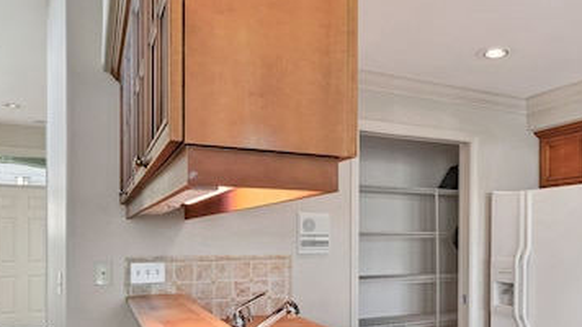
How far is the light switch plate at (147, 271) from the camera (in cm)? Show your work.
Opposite edges: (129, 273), (165, 273)
Physical span ≈ 17.4 cm
Span in the image = 165 − 129 = 36 px
Focal length ≈ 550 px
Distance = focal length × physical span / span in the image = 550 × 17.4 / 36 = 265.8 cm
